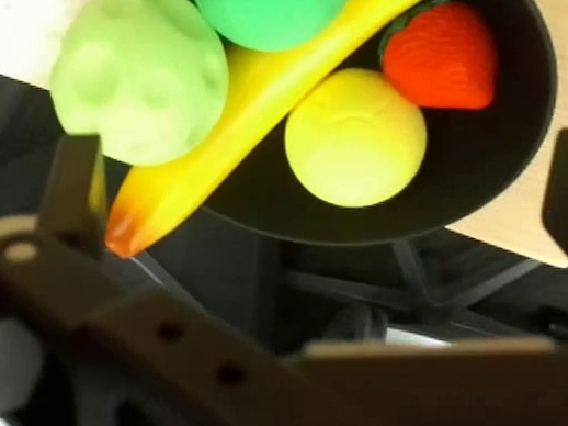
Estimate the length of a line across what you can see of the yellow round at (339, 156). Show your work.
True span ≈ 5.6 cm
Edge pixels: (307, 189), (400, 96)
Span in the image = √((400 − 307)² + (189 − 96)²) = 132 px
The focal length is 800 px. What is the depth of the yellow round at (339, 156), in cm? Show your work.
Depth = focal length × true span ÷ span in the image = 800 × 5.6 ÷ 132 = 33.9 cm
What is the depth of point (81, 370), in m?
0.096
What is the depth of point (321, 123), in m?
0.339
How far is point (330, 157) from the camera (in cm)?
33.9
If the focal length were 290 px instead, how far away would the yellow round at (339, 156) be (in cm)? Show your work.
Depth = focal length × true span ÷ span in the image = 290 × 5.6 ÷ 132 = 12.3 cm
